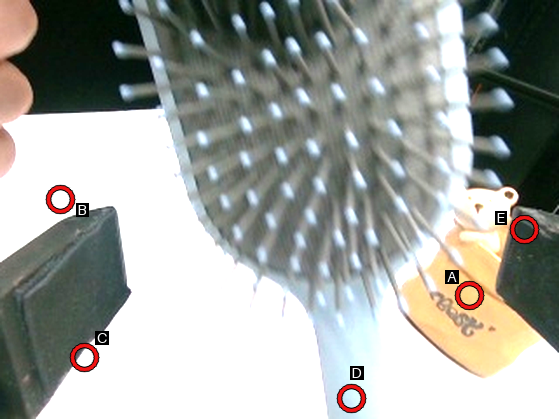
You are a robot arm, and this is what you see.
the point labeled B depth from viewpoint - 10.9 inches.
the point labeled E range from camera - 3.2 inches.
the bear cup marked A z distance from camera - 8.6 inches.
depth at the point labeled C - 7.3 inches.
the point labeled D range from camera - 4.5 inches.
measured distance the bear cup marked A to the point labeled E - 6.1 inches.
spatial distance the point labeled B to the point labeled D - 9.9 inches.
